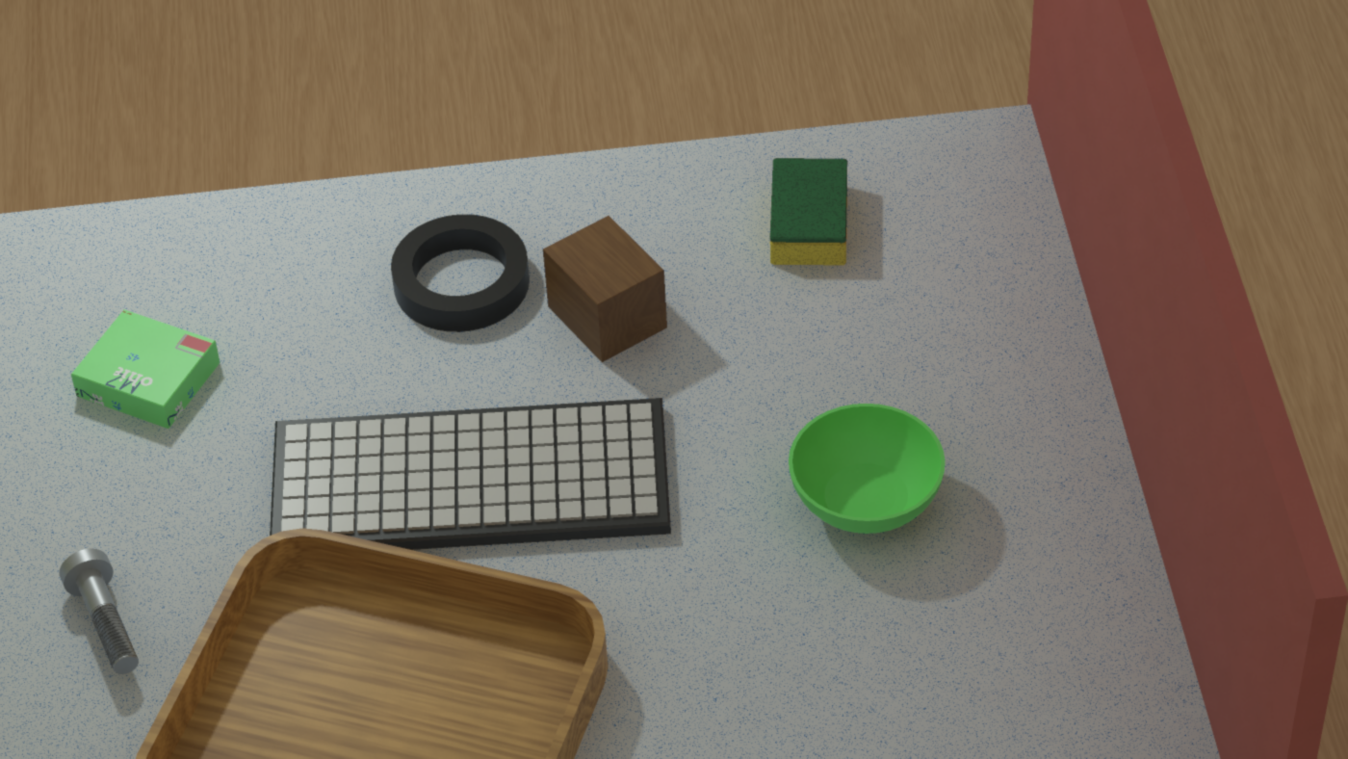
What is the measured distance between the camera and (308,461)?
241.1cm

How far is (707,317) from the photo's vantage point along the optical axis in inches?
99.21

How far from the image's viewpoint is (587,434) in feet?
7.926

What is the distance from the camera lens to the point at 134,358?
2474 mm

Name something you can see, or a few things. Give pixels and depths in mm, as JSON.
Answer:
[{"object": "sponge", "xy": [809, 211], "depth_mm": 2552}, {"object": "bolt", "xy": [91, 586], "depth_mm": 2316}]

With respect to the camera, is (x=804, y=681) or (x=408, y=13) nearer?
(x=804, y=681)

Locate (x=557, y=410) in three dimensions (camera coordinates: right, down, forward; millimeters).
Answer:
(-90, 24, 2434)

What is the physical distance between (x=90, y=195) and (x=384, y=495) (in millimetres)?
1249

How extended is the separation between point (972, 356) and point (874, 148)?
0.251 meters

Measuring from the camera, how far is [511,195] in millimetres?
2624

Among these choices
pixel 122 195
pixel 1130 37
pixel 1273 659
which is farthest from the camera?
pixel 122 195

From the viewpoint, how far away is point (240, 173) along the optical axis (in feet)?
11.582

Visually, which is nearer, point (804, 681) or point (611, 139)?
point (804, 681)

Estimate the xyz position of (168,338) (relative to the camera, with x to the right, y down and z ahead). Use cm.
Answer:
(-39.9, -3.2, 248.7)

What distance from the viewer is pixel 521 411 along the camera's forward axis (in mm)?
2434

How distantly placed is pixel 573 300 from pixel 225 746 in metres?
0.467

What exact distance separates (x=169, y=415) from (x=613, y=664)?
42.5cm

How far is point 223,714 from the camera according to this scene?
2264 millimetres
